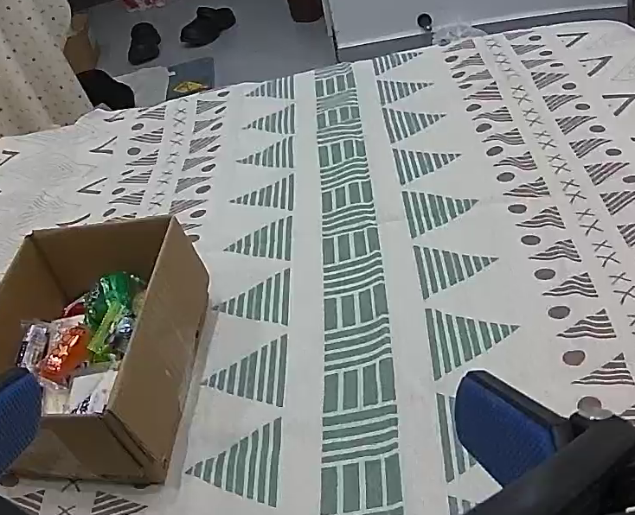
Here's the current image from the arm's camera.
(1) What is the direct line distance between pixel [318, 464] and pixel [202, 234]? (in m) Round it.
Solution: They're about 0.31 meters apart.
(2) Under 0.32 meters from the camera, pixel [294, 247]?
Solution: no
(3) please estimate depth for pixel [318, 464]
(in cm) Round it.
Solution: Close to 44 centimeters.
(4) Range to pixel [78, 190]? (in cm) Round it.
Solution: 80 centimeters from the camera.
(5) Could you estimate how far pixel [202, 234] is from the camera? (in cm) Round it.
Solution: Around 67 centimeters.
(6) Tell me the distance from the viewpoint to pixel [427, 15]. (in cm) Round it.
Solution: Estimated at 177 centimeters.
